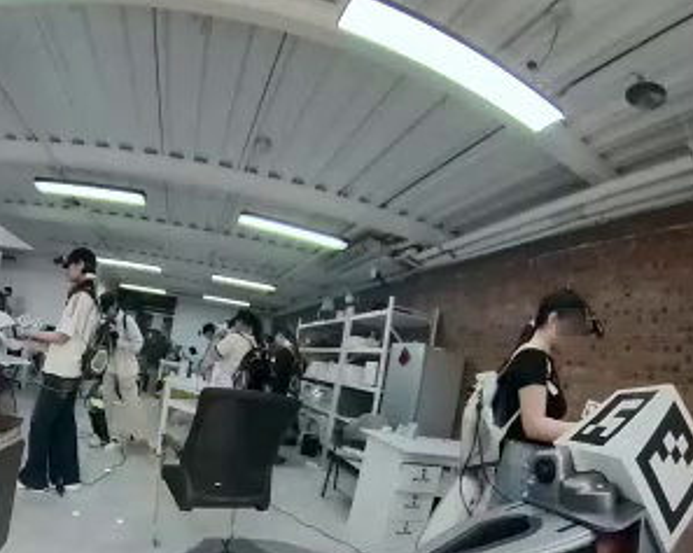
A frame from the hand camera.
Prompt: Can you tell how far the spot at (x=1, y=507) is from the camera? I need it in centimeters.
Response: About 44.8cm.

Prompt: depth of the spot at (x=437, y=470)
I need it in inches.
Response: 83.4in from the camera.

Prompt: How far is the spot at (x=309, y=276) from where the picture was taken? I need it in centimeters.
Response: It's 538.6cm away.

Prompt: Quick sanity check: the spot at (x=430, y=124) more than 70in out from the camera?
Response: Yes

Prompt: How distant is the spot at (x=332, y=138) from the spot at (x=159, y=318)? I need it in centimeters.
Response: Looks like 352.4cm.

